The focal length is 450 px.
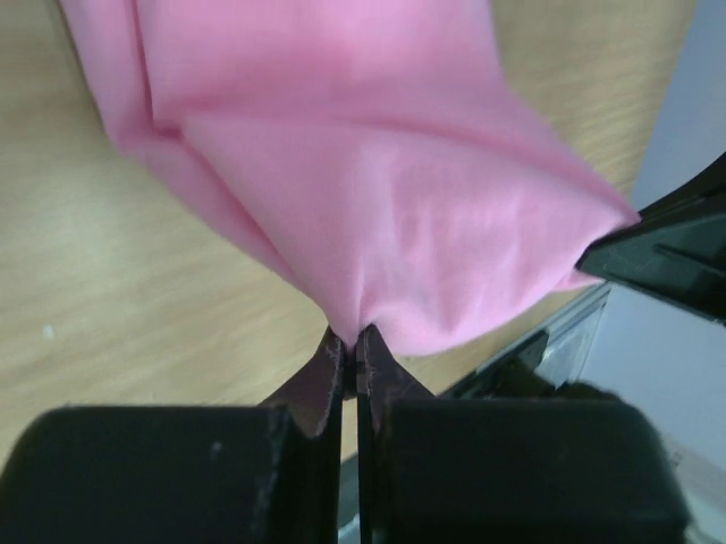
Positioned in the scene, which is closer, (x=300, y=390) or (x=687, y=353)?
(x=300, y=390)

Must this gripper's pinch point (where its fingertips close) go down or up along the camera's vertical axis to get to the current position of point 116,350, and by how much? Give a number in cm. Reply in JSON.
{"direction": "down", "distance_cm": 2.4}

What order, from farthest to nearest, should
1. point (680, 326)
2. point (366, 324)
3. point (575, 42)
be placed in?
point (680, 326)
point (575, 42)
point (366, 324)

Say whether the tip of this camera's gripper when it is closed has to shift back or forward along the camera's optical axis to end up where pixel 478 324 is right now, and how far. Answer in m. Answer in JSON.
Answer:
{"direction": "forward", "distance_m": 0.040}

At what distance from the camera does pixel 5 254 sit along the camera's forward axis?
19.3 centimetres

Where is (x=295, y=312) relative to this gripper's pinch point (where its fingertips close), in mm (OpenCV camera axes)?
(-46, 9, 169)

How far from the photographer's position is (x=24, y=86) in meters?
0.173

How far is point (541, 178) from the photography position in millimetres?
203

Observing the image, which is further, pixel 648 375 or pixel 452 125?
pixel 648 375

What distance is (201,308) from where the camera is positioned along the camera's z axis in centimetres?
26.8

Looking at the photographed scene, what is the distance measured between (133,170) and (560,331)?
0.648 metres

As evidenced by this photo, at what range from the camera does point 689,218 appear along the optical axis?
208mm

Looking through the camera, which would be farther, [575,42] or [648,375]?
[648,375]

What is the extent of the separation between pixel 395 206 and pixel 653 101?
0.560 metres

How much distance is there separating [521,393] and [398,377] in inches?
20.60

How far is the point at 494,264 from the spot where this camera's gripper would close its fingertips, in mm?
73

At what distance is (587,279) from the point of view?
23.2cm

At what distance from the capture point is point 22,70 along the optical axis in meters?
0.171

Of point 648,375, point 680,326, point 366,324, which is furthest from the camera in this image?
point 648,375

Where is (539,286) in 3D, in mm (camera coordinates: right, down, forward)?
(80, 5, 204)

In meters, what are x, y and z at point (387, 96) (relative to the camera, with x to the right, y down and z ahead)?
(0.012, -0.095, 0.237)

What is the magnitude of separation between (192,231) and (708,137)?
657mm

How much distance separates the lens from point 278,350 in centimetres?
32.4

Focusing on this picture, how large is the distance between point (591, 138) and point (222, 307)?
43.7 centimetres

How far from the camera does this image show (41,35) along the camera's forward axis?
0.170 metres

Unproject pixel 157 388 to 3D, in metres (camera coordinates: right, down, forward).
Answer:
(-0.127, 0.070, 0.272)
